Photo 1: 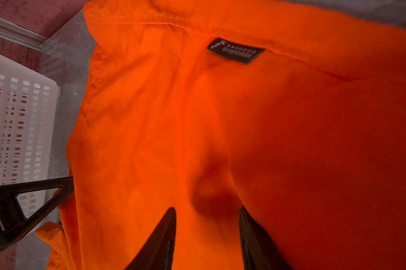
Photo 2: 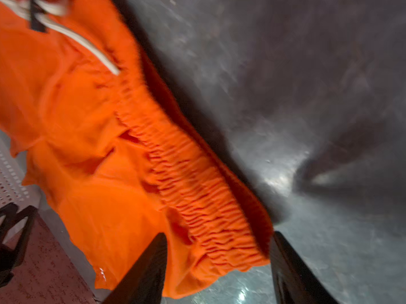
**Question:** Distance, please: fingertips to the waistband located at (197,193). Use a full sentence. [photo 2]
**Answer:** The separation between the fingertips and the waistband located at (197,193) measures 3.4cm.

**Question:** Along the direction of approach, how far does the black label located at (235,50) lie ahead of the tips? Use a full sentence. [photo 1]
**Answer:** Measured along the approach axis, the fingertips are short of the black label located at (235,50) by 5.5cm.

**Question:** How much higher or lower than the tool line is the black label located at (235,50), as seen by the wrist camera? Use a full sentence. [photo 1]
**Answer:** The vertical component of the black label located at (235,50)'s offset from the gripper axis, in the wrist image, is 8.5cm up.

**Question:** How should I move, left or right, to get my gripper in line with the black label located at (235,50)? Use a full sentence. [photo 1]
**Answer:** Aligning the TCP with the black label located at (235,50) requires a shift to the right.

